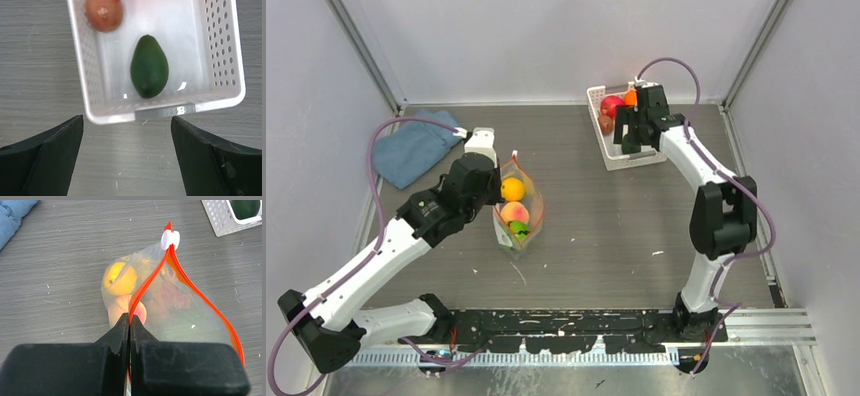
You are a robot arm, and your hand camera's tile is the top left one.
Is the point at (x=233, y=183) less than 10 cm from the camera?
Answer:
Yes.
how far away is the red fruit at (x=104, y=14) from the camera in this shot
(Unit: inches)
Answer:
9.3 in.
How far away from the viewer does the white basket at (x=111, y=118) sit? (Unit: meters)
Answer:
0.215 m.
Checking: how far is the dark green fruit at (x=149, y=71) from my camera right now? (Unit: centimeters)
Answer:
22.9 cm.
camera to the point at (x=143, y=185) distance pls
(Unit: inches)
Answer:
12.0 in.
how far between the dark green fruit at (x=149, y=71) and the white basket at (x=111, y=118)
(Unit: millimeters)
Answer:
85 mm.
